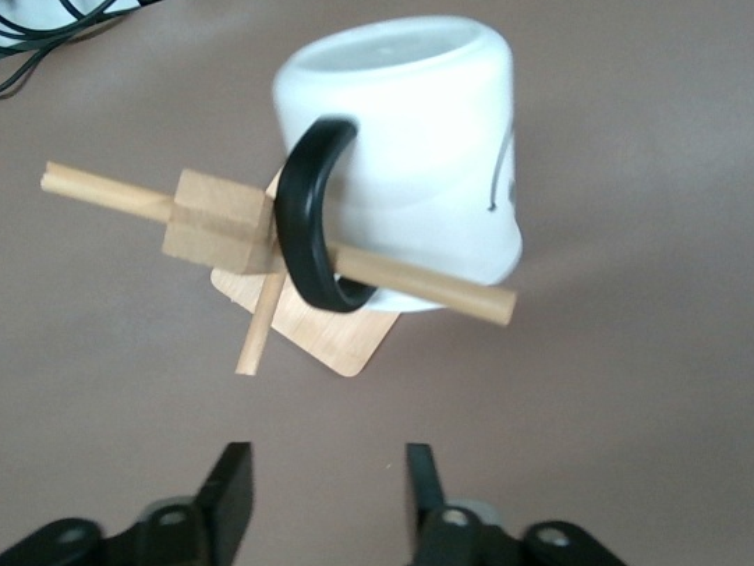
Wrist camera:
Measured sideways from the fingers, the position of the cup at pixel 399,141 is 1 inch right.
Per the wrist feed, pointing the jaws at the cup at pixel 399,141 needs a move up.
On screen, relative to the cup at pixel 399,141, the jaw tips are lower.
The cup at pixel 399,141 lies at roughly 7 inches from the camera.
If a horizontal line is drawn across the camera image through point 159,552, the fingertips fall above it.
